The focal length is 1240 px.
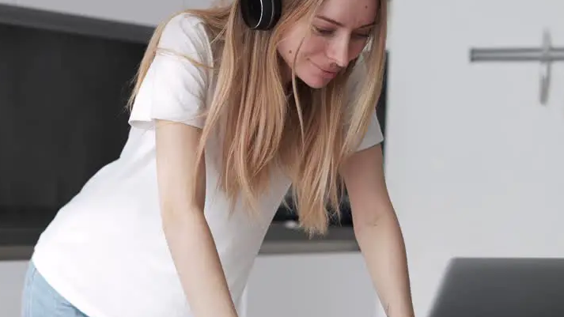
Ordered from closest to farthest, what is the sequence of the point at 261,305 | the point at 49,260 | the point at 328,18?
the point at 328,18 < the point at 49,260 < the point at 261,305

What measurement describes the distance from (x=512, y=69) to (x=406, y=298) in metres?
2.14

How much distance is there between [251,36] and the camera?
1572 mm

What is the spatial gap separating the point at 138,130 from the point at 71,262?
212 mm

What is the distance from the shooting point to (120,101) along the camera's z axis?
382 centimetres

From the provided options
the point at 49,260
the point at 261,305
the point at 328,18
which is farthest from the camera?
the point at 261,305

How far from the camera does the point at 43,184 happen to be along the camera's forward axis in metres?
3.61

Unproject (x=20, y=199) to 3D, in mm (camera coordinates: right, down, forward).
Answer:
(-740, 117, 3526)

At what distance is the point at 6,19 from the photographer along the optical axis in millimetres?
3162

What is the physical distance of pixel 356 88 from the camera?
1725 millimetres

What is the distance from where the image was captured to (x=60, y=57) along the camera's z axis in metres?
3.65

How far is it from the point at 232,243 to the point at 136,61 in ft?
7.15

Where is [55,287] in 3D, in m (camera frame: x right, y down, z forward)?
(-0.32, 0.18, 1.78)

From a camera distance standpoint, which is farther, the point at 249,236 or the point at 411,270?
the point at 411,270

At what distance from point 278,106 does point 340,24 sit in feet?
0.44

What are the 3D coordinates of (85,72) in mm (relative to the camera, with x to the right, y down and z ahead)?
(-590, -259, 3737)

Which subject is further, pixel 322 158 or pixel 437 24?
pixel 437 24

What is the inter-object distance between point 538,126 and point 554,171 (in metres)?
0.14

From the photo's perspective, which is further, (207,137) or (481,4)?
(481,4)

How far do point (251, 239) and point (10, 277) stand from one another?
3.61 feet

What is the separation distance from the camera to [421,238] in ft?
12.4

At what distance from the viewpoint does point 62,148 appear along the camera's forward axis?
3674mm

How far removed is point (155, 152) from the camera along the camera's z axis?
5.69ft
